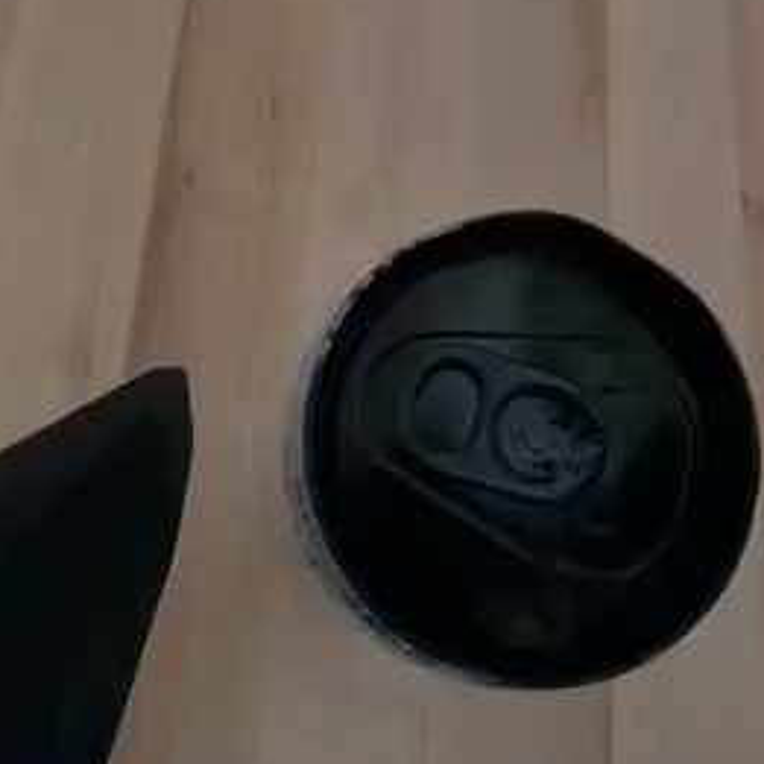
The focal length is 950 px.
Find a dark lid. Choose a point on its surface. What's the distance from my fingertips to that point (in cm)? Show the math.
Where the fingertips would meet: pixel (509, 424), depth: about 11.0 cm
Dark lid: pixel (528, 469), depth: about 11.0 cm
Forward = object depth - fingertip depth = 11.0 - 11.0 = 0.0 cm
Right of the fingertips: about 0.2 cm
Down from the fingertips: about 0.5 cm
Total distance = sqrt(forward^2 + right^2 + down^2) = sqrt(0.0^2 + 0.2^2 + 0.5^2) = 0.5 cm
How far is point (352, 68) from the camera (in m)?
0.300
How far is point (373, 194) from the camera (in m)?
0.287
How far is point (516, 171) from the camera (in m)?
0.299
